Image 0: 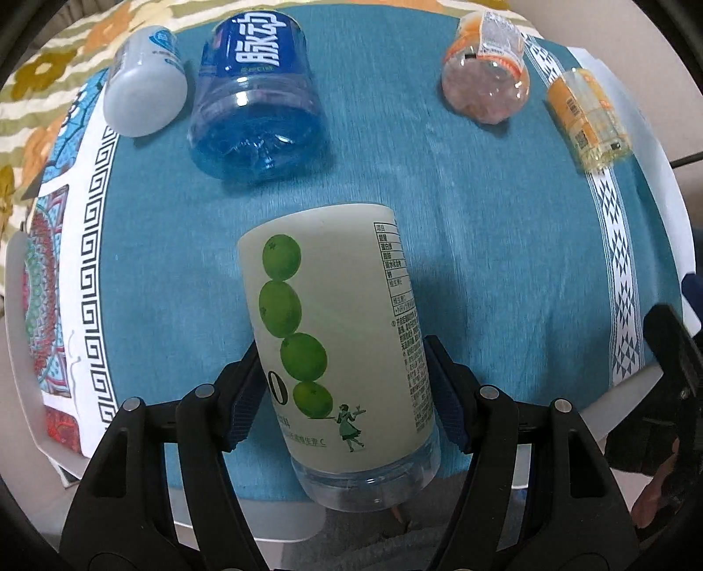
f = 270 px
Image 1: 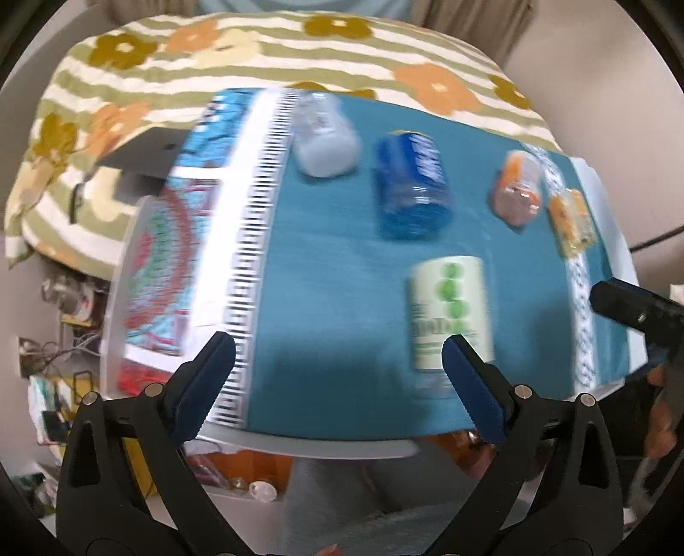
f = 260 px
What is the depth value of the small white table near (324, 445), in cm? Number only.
17.5
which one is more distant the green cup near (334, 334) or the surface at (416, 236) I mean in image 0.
surface at (416, 236)
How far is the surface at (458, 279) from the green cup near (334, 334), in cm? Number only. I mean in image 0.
9.5
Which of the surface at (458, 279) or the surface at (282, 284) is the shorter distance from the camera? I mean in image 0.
surface at (282, 284)
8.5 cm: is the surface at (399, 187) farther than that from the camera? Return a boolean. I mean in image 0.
True
